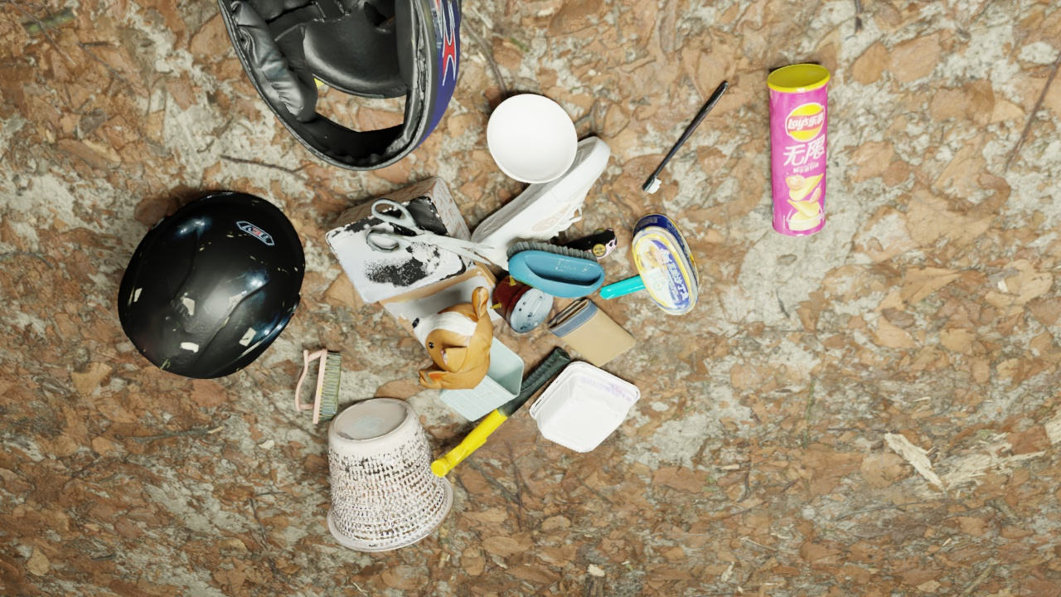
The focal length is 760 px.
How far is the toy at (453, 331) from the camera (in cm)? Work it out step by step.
Edge pixels: (474, 289), (474, 388)
Actual size parallel to the image plane ≈ 14.1 cm
Size in pixels = 388 - 289 = 99 px
Distance from the camera = focal length × actual size / size in pixels = 760 × 14.1 / 99 = 108.2 cm
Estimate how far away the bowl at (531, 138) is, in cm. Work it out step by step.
Edge pixels: (486, 138), (577, 139)
Actual size parallel to the image plane ≈ 11.9 cm
Size in pixels = √((577 - 486)² + (139 - 138)²) = 91 px
Distance from the camera = focal length × actual size / size in pixels = 760 × 11.9 / 91 = 99.4 cm
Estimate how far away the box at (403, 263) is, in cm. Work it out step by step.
Edge pixels: (344, 211), (412, 334)
Actual size parallel to the image plane ≈ 20.9 cm
Size in pixels = √((412 - 344)² + (334 - 211)²) = 141 px
Distance from the camera = focal length × actual size / size in pixels = 760 × 20.9 / 141 = 112.7 cm
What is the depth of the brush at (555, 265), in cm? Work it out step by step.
Edge pixels: (507, 259), (603, 281)
Actual size parallel to the image plane ≈ 13.3 cm
Size in pixels = √((603 - 507)² + (281 - 259)²) = 98 px
Distance from the camera = focal length × actual size / size in pixels = 760 × 13.3 / 98 = 103.1 cm
